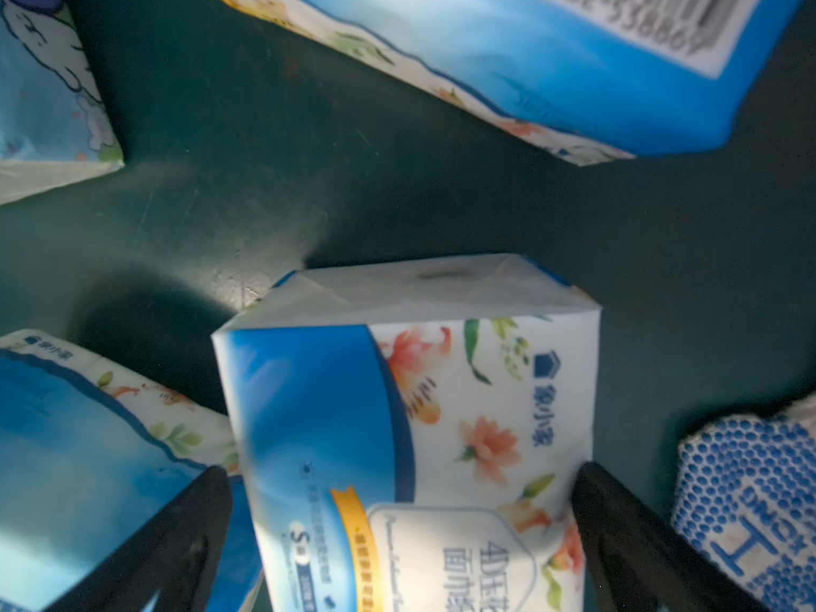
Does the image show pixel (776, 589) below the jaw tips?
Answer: Yes
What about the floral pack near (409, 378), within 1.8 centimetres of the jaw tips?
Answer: No
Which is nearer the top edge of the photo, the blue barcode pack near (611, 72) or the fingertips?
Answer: The blue barcode pack near (611, 72)
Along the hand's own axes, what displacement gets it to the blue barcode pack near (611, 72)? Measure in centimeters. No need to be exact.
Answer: Right 4 centimetres; up 9 centimetres; forward 1 centimetre
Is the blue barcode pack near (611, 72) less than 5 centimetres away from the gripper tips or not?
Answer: No
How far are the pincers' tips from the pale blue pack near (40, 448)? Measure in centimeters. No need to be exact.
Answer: 11 centimetres
